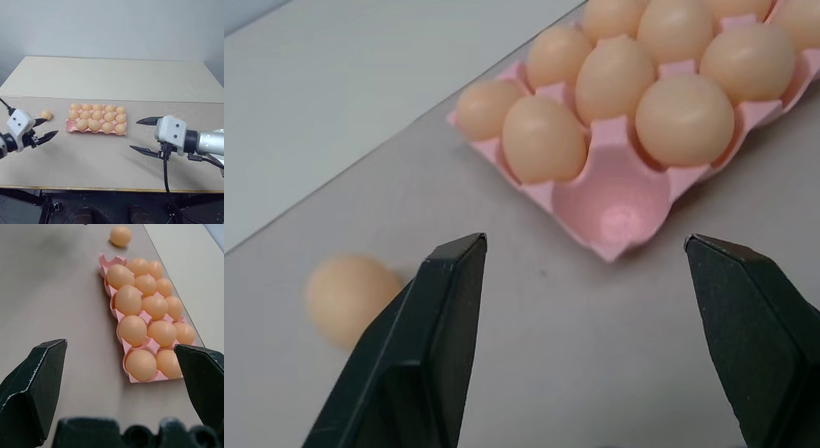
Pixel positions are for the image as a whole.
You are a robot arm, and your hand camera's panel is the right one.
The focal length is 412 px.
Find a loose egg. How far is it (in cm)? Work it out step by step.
Position in the image: (348, 295)
Opposite edges: (317, 329), (375, 258)
Apparent size = sqrt((375 - 317)**2 + (329 - 258)**2) = 92 px
Physical size ~ 3.6 cm
Distance from the camera = focal length * physical size / apparent size = 412 * 3.6 / 92 = 16.1 cm
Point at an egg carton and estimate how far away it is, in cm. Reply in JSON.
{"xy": [615, 209], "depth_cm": 18.2}
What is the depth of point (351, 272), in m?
0.171
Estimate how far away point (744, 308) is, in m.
0.075
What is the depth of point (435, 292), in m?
0.070
